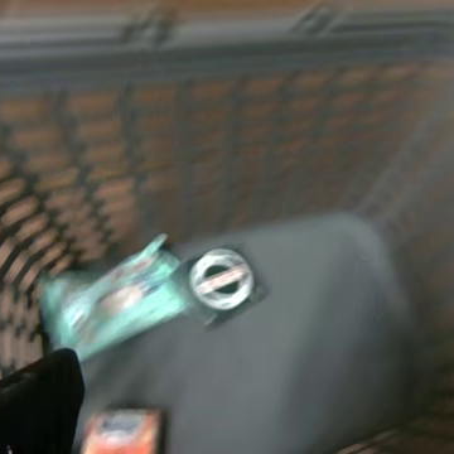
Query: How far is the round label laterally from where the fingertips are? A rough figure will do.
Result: left by 5 centimeters
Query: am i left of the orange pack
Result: no
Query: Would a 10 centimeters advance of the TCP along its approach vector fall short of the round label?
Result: yes
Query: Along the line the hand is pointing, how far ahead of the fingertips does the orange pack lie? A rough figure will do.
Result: 16 centimeters
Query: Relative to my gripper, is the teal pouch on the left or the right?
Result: left
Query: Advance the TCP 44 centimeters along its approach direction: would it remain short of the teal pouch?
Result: no
